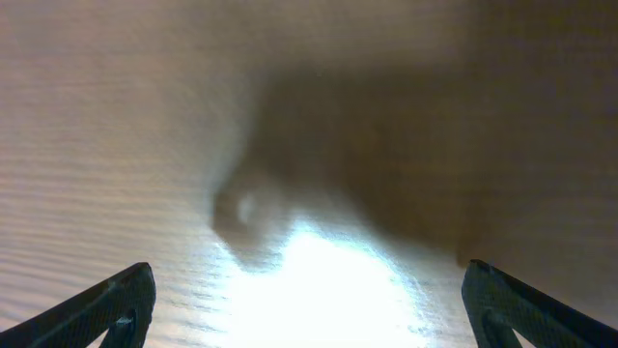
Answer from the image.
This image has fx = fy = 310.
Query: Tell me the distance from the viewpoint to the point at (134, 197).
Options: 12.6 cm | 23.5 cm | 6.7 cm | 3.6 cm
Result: 12.6 cm
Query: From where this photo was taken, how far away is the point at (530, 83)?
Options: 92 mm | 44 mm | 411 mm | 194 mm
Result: 92 mm
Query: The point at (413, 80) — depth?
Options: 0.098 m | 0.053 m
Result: 0.098 m
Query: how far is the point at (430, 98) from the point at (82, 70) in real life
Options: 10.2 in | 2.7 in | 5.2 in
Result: 5.2 in
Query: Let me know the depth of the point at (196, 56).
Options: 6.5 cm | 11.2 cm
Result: 11.2 cm
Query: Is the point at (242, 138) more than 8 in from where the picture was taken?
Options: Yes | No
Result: No
